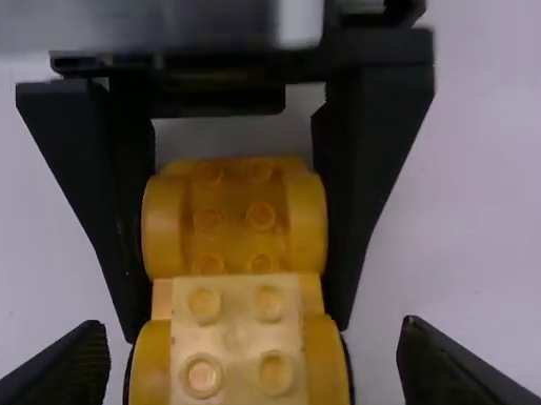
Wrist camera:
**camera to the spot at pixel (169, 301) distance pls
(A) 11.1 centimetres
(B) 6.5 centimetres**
A

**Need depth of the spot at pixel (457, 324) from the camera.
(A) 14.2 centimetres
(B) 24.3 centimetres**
A

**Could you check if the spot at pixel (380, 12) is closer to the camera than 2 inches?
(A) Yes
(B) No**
B

